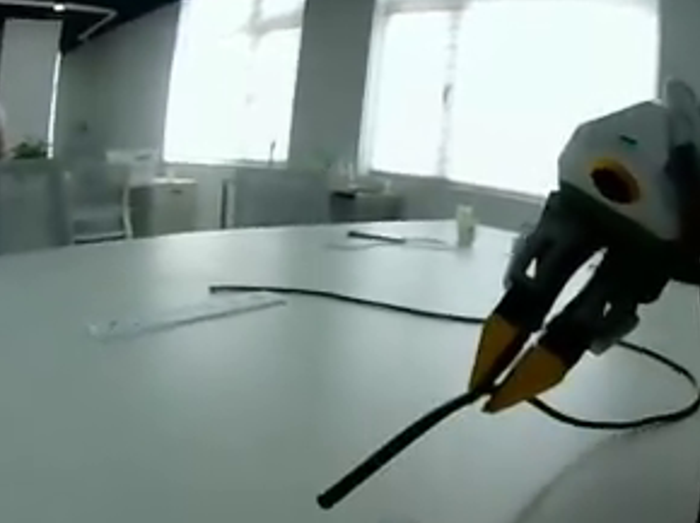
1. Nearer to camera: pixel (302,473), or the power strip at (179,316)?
Pixel (302,473).
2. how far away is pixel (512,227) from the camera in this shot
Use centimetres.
275.8 cm.
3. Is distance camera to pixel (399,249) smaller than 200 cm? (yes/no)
Yes.
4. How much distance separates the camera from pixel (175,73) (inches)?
183.5 in.
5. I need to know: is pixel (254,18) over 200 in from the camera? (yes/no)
No.
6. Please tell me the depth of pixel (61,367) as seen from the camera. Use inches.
17.8 in.
